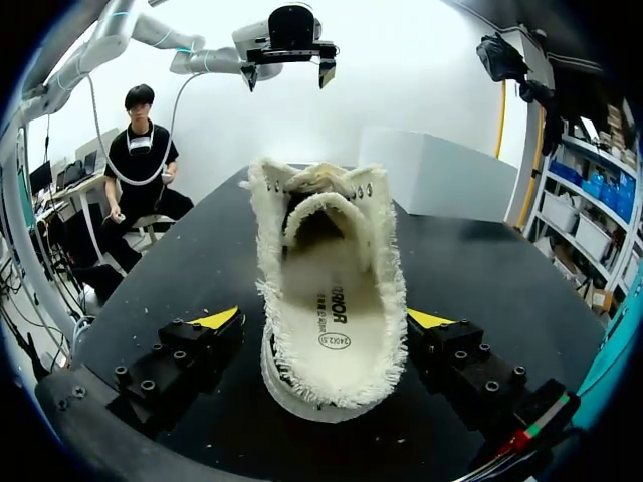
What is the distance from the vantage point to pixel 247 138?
4.553ft

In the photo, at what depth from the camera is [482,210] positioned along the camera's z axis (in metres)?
0.347

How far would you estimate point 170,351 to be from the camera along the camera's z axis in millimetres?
57

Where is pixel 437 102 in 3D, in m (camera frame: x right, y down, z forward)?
(0.905, -1.073, 1.242)

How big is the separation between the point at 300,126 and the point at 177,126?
1.023 m

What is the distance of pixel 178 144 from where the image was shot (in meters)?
1.308

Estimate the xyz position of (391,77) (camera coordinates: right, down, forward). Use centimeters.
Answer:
(50.2, -118.3, 116.9)

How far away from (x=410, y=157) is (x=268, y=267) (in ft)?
1.064

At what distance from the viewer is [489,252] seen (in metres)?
0.249

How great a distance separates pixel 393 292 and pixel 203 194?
187.3 centimetres

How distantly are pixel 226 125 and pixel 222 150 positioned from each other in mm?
203

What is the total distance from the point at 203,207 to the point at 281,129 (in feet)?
4.275

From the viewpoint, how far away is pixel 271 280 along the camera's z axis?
9.9cm

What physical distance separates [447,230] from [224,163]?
163.6cm

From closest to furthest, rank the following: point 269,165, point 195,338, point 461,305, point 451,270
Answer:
1. point 195,338
2. point 269,165
3. point 461,305
4. point 451,270

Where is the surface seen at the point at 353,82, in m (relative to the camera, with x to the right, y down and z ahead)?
(0.215, -1.112, 1.206)

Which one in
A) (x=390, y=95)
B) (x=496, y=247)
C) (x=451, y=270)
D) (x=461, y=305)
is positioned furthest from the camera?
(x=390, y=95)

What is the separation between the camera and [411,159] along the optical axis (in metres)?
0.323

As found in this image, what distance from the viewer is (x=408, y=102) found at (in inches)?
49.96

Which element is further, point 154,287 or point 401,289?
point 154,287

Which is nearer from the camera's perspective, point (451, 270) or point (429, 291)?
point (429, 291)

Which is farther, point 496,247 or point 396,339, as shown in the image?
point 496,247

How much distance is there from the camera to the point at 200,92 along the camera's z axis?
3.694 feet
